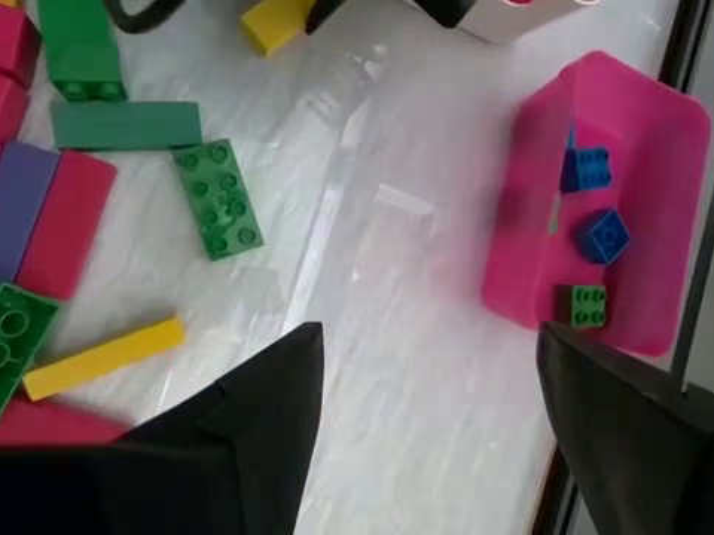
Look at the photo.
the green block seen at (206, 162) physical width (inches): 1.3
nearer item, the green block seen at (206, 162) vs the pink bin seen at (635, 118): green block
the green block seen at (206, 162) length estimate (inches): 2.5
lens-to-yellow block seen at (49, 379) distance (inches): 9.4
